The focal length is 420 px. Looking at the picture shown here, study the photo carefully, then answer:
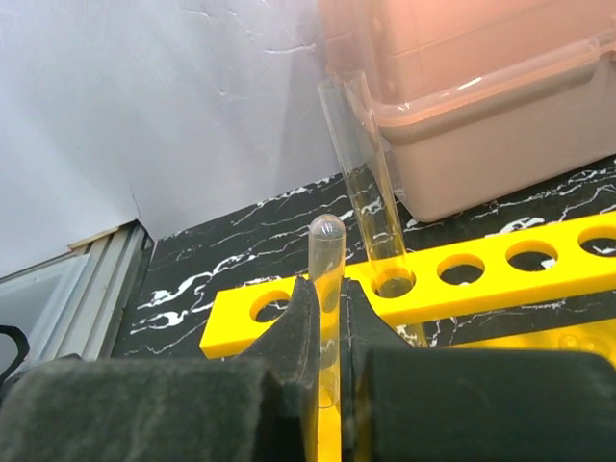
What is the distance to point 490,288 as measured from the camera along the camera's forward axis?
6.83 inches

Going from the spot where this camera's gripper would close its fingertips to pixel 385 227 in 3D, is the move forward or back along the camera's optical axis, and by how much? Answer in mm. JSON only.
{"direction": "forward", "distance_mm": 29}

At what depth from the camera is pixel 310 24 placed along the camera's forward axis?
0.478 meters

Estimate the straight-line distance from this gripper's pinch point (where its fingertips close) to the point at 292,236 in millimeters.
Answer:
283

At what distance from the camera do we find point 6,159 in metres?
0.506

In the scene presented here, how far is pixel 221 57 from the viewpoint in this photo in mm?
483

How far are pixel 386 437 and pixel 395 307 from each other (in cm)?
15.8

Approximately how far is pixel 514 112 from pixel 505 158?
0.130 ft

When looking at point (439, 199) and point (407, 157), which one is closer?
point (407, 157)

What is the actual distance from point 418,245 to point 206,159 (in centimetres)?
31.0

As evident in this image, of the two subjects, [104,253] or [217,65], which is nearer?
[217,65]

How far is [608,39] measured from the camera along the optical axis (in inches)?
11.25

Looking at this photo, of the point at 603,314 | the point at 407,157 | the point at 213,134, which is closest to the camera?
the point at 603,314

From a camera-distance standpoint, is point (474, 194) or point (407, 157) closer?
point (407, 157)

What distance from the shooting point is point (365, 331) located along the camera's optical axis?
0.093 metres

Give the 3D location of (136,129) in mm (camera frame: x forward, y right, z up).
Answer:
(511, -203, 121)

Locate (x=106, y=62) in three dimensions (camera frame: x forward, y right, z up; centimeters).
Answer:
(47.0, -21.9, 18.4)

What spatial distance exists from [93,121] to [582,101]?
50.1 cm

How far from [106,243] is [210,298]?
9.97 inches

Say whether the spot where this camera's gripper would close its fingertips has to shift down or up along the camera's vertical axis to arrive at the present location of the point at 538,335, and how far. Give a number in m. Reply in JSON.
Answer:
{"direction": "down", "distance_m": 0.041}

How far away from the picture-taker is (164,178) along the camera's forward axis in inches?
21.54

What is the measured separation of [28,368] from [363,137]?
1.296 feet

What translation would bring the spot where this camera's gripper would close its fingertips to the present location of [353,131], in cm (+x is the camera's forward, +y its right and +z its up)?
(0.7, 1.4, 5.7)

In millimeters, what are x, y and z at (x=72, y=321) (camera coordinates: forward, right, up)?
(439, -238, -93)

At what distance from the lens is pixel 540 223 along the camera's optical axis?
32.6cm

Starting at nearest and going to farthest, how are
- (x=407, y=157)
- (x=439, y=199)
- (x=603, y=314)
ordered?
(x=603, y=314), (x=407, y=157), (x=439, y=199)

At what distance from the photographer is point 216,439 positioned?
0.031m
